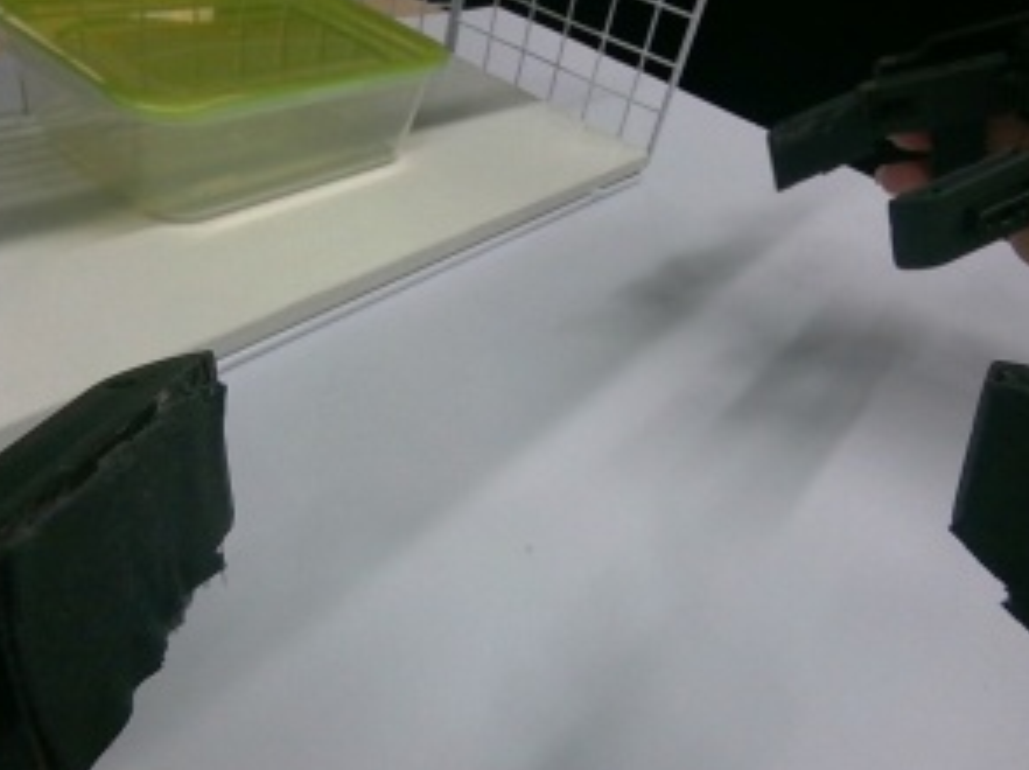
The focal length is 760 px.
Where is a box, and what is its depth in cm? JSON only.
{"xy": [225, 85], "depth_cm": 24.8}
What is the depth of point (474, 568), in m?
0.205
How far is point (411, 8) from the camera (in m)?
0.602
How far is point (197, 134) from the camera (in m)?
0.250
